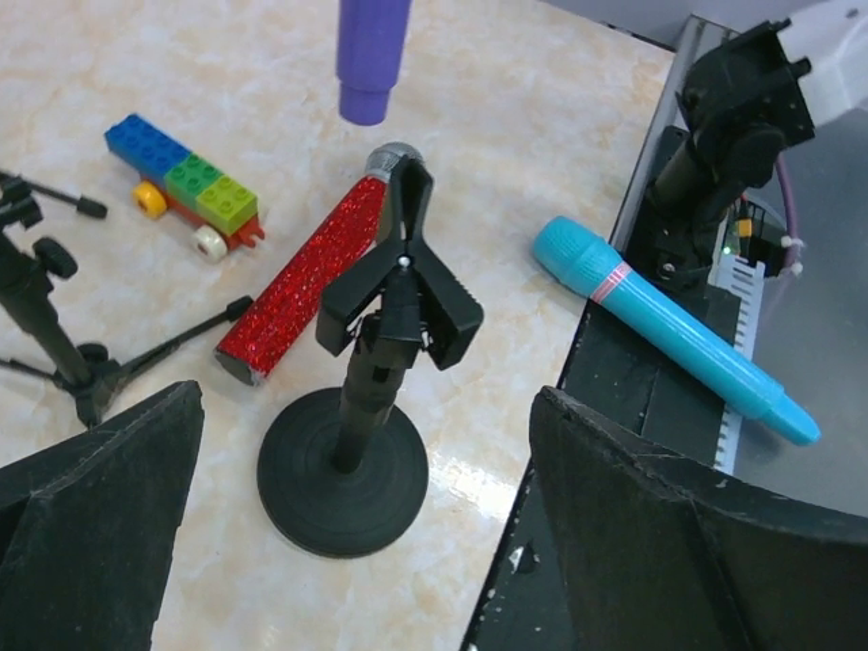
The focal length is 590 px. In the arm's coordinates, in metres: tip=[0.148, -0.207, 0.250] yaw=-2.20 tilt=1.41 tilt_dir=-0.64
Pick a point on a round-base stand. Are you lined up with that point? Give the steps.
Round-base stand: at (343, 514)
Spot straight below the gripper: (333, 560)
Offset right in the picture ≈ 0.006 m
Offset up in the picture ≈ 0.026 m
Picture right, in the arm's axes = (cos(yaw), sin(yaw)) = (cos(-2.20), sin(-2.20)) = (-0.589, -0.808)
Picture up, in the arm's axes = (-sin(yaw), cos(yaw)) = (0.808, -0.589)
Move = offset right × picture right + offset up × picture up = 0.006 × (-0.589, -0.808) + 0.026 × (0.808, -0.589) = (0.017, -0.020) m
Target = tip + move = (0.148, -0.207) + (0.017, -0.020) = (0.165, -0.227) m
Distance to move = √(0.017² + (-0.020)²) = 0.026 m
Lined up (within 0.02 m)? 0.026 ≥ 0.02, so no
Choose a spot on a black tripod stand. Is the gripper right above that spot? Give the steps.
Black tripod stand: at (343, 468)
Spot straight below the gripper: (333, 560)
Offset right in the picture ≈ 0.004 m
Offset up in the picture ≈ 0.050 m
Picture right, in the arm's axes = (cos(yaw), sin(yaw)) = (cos(-2.20), sin(-2.20)) = (-0.589, -0.808)
Picture up, in the arm's axes = (-sin(yaw), cos(yaw)) = (0.808, -0.589)
Move = offset right × picture right + offset up × picture up = 0.004 × (-0.589, -0.808) + 0.050 × (0.808, -0.589) = (0.038, -0.033) m
Target = tip + move = (0.148, -0.207) + (0.038, -0.033) = (0.186, -0.240) m
Distance to move = √(0.038² + (-0.033)²) = 0.050 m
Lined up (within 0.02 m)? 0.050 ≥ 0.02, so no
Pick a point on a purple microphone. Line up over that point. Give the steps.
Purple microphone: at (360, 67)
Spot straight below the gripper: (333, 560)
Offset right in the picture ≈ 0.001 m
Offset up in the picture ≈ 0.180 m
Picture right, in the arm's axes = (cos(yaw), sin(yaw)) = (cos(-2.20), sin(-2.20)) = (-0.589, -0.808)
Picture up, in the arm's axes = (-sin(yaw), cos(yaw)) = (0.808, -0.589)
Move = offset right × picture right + offset up × picture up = 0.001 × (-0.589, -0.808) + 0.180 × (0.808, -0.589) = (0.145, -0.107) m
Target = tip + move = (0.148, -0.207) + (0.145, -0.107) = (0.293, -0.314) m
Distance to move = √(0.145² + (-0.107)²) = 0.180 m
Lined up before moving (within 0.02 m)? 0.180 ≥ 0.02, so no
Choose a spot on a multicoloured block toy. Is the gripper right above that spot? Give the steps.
Multicoloured block toy: at (187, 186)
Spot straight below the gripper: (333, 560)
Offset right in the picture ≈ -0.114 m
Offset up in the picture ≈ 0.243 m
Picture right, in the arm's axes = (cos(yaw), sin(yaw)) = (cos(-2.20), sin(-2.20)) = (-0.589, -0.808)
Picture up, in the arm's axes = (-sin(yaw), cos(yaw)) = (0.808, -0.589)
Move = offset right × picture right + offset up × picture up = -0.114 × (-0.589, -0.808) + 0.243 × (0.808, -0.589) = (0.263, -0.051) m
Target = tip + move = (0.148, -0.207) + (0.263, -0.051) = (0.411, -0.258) m
Distance to move = √(0.263² + (-0.051)²) = 0.268 m
Lined up (within 0.02 m)? 0.268 ≥ 0.02, so no
